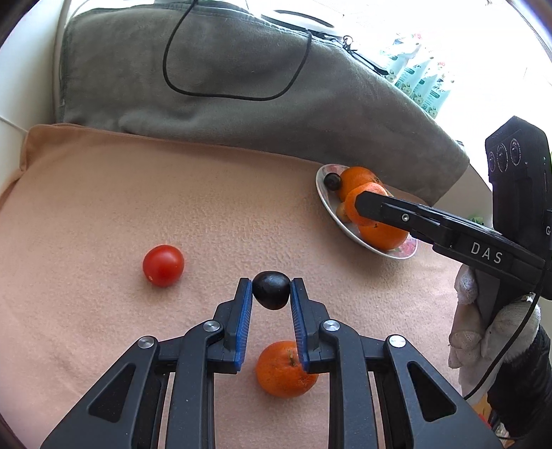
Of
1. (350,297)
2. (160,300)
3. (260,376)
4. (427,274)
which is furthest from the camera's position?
(427,274)

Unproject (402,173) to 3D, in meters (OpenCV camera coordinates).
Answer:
(0.263, -0.107, 0.386)

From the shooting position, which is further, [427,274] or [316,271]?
[427,274]

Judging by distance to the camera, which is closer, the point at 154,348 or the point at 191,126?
the point at 154,348

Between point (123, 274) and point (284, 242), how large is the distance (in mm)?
154

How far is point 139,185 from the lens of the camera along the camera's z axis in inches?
7.73

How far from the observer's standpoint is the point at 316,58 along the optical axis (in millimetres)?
211

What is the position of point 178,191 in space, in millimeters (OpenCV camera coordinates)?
(-103, -35, 212)

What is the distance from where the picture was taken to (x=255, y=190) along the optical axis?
258 mm

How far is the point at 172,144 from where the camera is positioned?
258 millimetres

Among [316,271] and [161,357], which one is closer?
[161,357]

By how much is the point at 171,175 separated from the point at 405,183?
0.447 m

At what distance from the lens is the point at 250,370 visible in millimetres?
126

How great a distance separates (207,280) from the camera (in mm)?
164

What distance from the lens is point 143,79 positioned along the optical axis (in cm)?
18.7

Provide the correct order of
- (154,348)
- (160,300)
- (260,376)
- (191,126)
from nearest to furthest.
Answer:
(154,348)
(260,376)
(160,300)
(191,126)

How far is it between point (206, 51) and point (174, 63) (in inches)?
1.57

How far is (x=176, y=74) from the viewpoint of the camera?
18.8cm

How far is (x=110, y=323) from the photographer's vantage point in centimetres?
10.7

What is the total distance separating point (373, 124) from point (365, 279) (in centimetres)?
23.0

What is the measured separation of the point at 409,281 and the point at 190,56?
1.290 feet

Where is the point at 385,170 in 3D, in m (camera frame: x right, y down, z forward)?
(0.214, -0.106, 0.374)

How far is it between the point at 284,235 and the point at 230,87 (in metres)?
0.187
